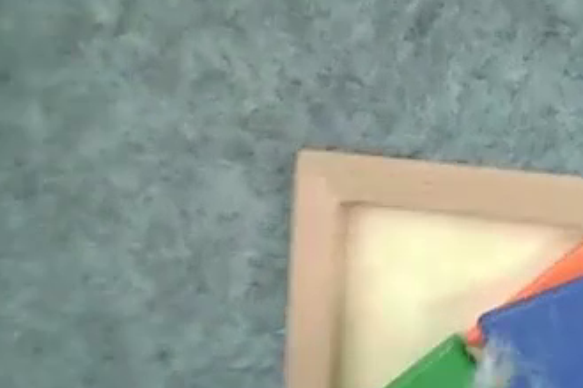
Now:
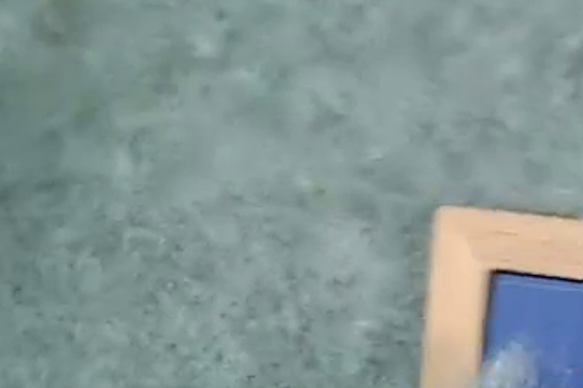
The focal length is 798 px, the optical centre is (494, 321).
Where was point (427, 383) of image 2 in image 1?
[297, 302]
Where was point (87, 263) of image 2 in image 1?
[9, 206]
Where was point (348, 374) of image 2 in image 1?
[234, 296]
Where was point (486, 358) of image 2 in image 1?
[344, 277]
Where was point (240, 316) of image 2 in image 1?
[141, 249]
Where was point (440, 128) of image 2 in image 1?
[305, 82]
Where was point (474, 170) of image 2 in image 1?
[335, 119]
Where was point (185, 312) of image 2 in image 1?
[94, 248]
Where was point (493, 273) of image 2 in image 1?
[348, 206]
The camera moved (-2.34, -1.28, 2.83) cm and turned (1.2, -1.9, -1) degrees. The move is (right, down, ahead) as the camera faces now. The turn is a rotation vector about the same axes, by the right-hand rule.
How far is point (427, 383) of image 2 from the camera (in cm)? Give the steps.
Match in image 1: (297, 302)
Lens distortion: small
With the camera's turn undone = (297, 302) rotated by (-1.2, 1.9, 1) degrees = (325, 316)
Parallax in x = 325 − 427 = -102 px
Pixels from centre = 325 − 494 = -169 px
Depth = (focal length × move right − pixels from centre × move ahead) / parallax = (798 × (-2.34) − (-169) × 2.83) / (-102) = (-1867.32 − (-478.27)) / (-102) = -1389.05 / (-102) = 13.6 cm
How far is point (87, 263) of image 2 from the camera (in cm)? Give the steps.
Match in image 1: (9, 206)
Lens distortion: small
With the camera's turn undone = (9, 206) rotated by (-1.2, 1.9, 1) degrees = (48, 217)
Parallax in y = 217 − 263 = -46 px
Pixels from centre = 217 − 321 = -104 px
Depth = (focal length × move down − pixels from centre × move ahead) / parallax = (798 × (-1.28) − (-104) × 2.83) / (-46) = (-1021.44 − (-294.32)) / (-46) = -727.12 / (-46) = 15.8 cm
